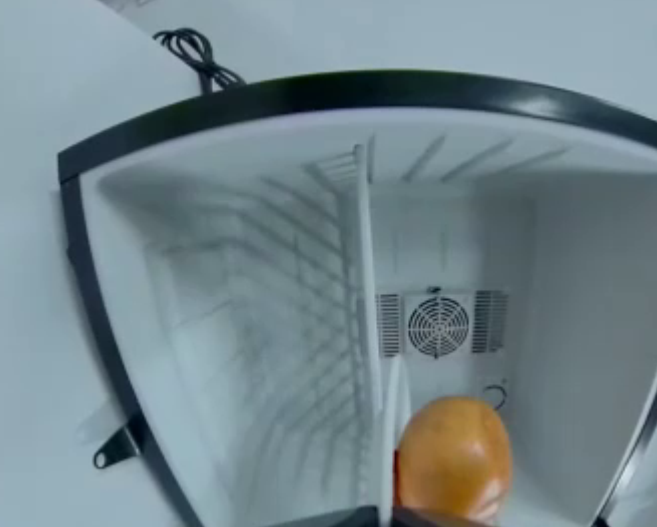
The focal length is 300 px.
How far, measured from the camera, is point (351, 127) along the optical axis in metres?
0.165

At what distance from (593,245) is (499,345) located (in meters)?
0.185

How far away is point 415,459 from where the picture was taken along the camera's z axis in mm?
126

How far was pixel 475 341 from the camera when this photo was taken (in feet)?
1.187

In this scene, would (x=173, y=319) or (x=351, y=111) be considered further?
(x=173, y=319)

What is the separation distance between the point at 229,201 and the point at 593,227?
1.238ft

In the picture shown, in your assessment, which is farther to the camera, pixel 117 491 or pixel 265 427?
pixel 265 427

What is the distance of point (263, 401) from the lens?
39.7 centimetres

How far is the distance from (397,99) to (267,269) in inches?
10.68

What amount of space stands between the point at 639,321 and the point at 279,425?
1.515 feet

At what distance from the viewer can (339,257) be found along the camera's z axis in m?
0.375

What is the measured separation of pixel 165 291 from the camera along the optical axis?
247mm

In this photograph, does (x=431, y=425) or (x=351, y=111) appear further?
(x=351, y=111)

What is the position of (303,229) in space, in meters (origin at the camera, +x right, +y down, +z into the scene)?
(-0.030, -0.041, 0.377)

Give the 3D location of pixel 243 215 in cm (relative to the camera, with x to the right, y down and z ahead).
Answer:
(-10.1, -5.9, 37.9)

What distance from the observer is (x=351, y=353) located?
0.389 m

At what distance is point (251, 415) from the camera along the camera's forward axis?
1.176 ft

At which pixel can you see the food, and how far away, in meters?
[453, 459], 0.120 meters
